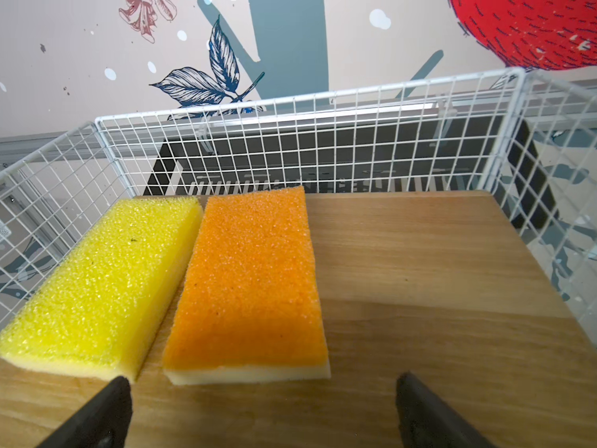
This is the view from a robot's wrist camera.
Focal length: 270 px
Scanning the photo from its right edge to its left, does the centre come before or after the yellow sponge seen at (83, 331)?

before

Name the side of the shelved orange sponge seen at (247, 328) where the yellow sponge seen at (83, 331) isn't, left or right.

right

